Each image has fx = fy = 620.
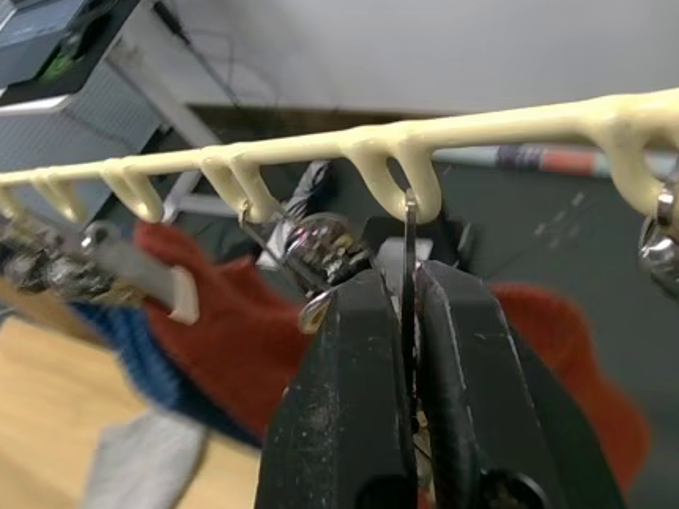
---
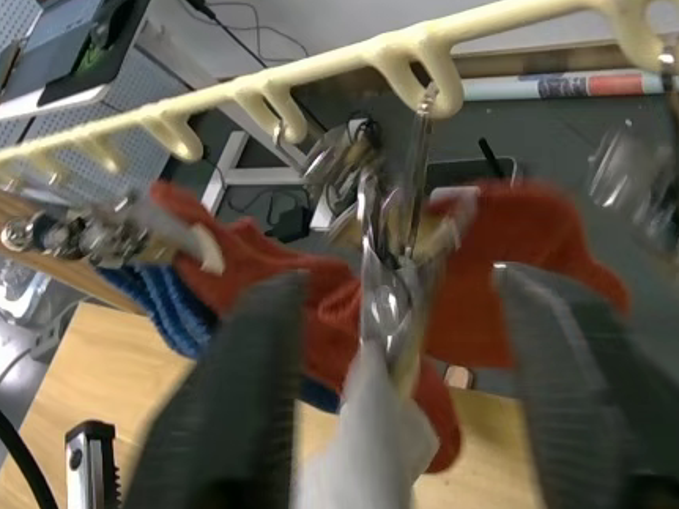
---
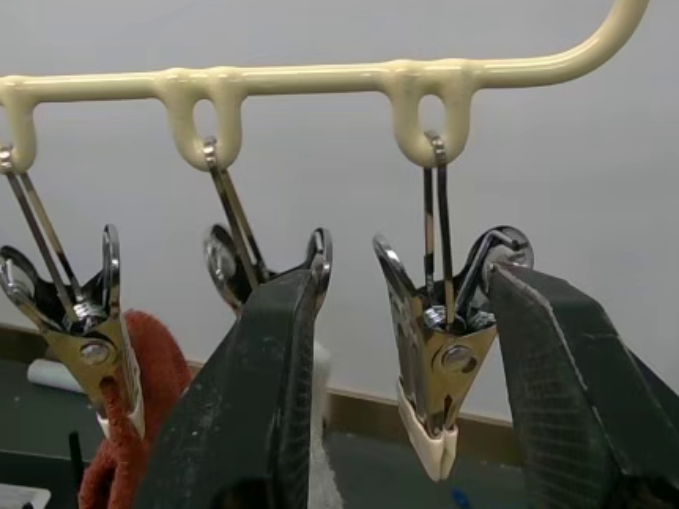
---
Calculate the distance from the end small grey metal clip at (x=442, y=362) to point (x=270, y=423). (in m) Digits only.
0.084
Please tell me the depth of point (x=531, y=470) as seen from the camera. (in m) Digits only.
0.086
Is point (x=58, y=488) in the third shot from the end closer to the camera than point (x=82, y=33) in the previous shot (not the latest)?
Yes
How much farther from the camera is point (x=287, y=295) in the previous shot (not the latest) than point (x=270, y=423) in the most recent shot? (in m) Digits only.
0.028
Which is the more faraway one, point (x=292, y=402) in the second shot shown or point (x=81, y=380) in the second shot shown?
point (x=81, y=380) in the second shot shown
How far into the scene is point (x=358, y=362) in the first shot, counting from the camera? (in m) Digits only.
0.071
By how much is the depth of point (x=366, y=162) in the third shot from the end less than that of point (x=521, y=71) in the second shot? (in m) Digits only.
1.144
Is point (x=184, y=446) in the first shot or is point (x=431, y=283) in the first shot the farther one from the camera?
point (x=184, y=446) in the first shot
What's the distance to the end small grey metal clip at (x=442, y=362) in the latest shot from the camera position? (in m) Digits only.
0.144
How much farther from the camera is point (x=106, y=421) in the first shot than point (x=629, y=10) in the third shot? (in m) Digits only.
0.372
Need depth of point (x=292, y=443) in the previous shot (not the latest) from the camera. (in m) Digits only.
0.074
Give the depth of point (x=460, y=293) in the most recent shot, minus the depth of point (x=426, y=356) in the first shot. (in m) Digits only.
0.051
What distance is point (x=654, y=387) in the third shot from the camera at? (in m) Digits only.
0.069
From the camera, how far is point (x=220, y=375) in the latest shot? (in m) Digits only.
0.073
